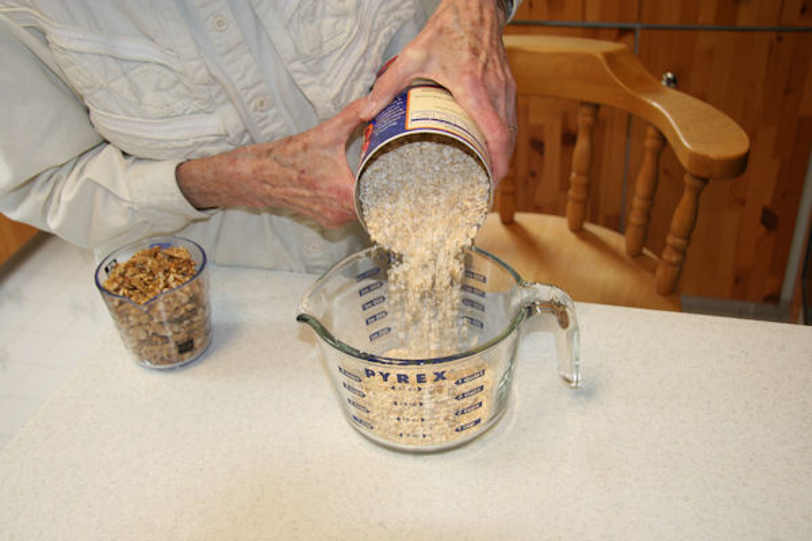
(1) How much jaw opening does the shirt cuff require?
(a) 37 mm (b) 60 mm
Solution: b
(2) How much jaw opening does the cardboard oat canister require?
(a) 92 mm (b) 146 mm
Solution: a
